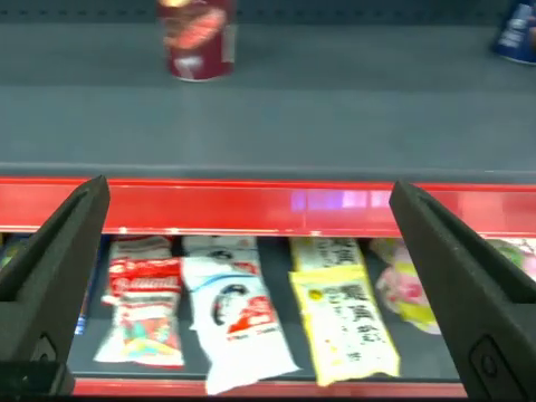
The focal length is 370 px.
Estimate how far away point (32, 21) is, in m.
0.444
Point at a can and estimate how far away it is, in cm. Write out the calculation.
Pixel: (199, 20)
Edges: (164, 40), (233, 40)
Size in the image = 233 - 164 = 69 px
True size ≈ 6.1 cm
Depth = focal length · true size / size in the image = 370 · 6.1 / 69 = 32.7 cm
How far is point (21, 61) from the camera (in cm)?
37.0
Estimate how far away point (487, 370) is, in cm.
8.3
